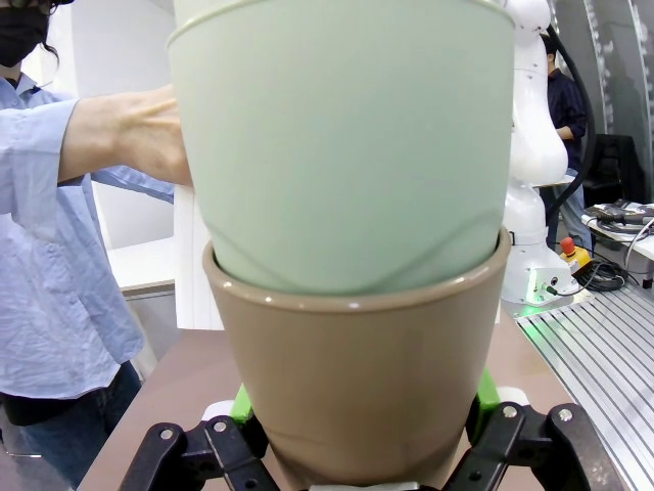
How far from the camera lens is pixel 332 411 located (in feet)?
0.259

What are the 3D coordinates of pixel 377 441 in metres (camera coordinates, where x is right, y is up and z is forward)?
(0.014, -0.046, 0.082)

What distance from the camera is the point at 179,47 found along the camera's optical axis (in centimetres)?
6.5

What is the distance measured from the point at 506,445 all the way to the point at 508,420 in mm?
10

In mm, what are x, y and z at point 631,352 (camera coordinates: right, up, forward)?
(625, -198, 534)

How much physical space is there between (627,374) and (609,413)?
0.116 metres

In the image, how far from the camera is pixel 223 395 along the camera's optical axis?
494 mm

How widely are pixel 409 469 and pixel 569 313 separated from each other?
0.843m

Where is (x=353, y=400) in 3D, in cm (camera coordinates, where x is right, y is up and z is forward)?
(0.7, -3.2, 7.6)

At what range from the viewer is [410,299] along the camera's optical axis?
0.217 ft

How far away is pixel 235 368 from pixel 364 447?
0.516 metres

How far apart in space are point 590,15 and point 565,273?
9.720 feet

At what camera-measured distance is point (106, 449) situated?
389mm

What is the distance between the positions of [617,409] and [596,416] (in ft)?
0.152

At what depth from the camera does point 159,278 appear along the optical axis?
3.747 feet

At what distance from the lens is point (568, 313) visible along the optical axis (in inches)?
28.27

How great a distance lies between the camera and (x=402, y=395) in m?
0.076

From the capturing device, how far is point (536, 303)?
787 mm
